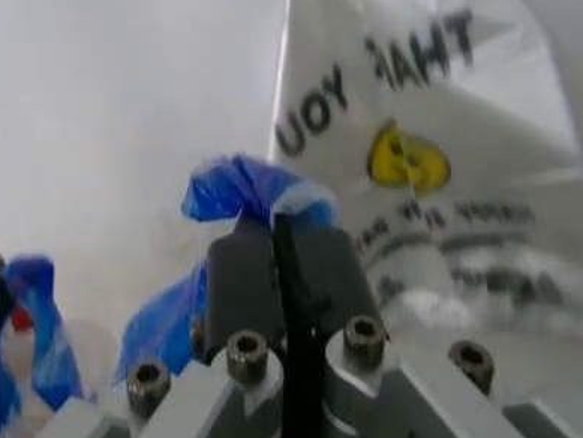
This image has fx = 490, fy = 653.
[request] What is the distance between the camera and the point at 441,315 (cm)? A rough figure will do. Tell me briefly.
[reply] Maybe 59 cm.
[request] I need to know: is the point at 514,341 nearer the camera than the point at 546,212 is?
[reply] no
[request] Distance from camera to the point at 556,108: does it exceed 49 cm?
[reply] no
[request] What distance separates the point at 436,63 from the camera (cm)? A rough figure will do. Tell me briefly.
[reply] 42 cm or so.
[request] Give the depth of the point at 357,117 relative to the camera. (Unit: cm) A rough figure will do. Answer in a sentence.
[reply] The camera is 51 cm from the point at 357,117.
